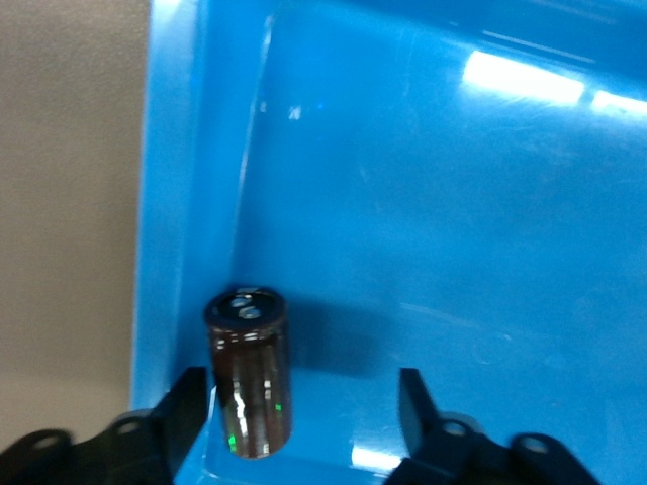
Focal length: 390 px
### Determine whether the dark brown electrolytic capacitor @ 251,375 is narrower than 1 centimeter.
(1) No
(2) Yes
(1)

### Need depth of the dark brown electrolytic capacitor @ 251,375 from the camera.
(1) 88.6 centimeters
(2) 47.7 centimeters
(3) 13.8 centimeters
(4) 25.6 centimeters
(3)

